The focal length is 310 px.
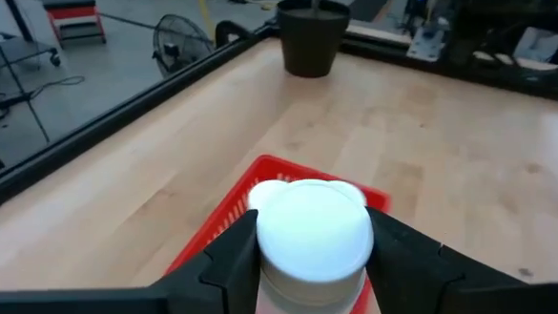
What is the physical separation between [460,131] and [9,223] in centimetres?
51.7

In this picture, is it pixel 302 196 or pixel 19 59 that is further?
pixel 19 59

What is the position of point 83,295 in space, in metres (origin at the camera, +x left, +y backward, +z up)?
(0.023, -0.035, -0.016)

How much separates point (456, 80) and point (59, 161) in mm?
606

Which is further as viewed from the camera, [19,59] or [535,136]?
[19,59]

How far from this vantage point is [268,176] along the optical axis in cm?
26.1

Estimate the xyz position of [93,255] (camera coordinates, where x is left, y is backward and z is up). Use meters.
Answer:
(0.151, -0.247, -0.080)

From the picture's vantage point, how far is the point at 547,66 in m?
0.564

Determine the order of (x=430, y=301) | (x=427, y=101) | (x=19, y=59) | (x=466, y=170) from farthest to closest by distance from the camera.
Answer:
(x=19, y=59) → (x=427, y=101) → (x=466, y=170) → (x=430, y=301)

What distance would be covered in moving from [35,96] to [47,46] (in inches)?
27.88

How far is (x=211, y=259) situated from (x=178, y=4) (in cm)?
417.9

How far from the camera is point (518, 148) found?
0.397 meters

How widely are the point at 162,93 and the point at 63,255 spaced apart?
0.259 meters

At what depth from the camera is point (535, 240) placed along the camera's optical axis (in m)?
0.280

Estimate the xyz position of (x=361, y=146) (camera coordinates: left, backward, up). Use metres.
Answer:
(-0.102, -0.383, 0.013)

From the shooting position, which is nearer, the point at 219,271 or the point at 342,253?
the point at 219,271

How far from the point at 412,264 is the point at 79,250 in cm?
27.1

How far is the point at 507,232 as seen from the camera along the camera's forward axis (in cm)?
28.6

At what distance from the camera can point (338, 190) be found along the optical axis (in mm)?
100

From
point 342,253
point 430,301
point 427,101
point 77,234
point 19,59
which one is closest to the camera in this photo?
point 430,301

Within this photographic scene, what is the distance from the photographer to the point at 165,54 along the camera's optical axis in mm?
1884

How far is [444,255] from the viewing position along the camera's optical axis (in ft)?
0.224

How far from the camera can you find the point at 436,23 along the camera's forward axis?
558 mm
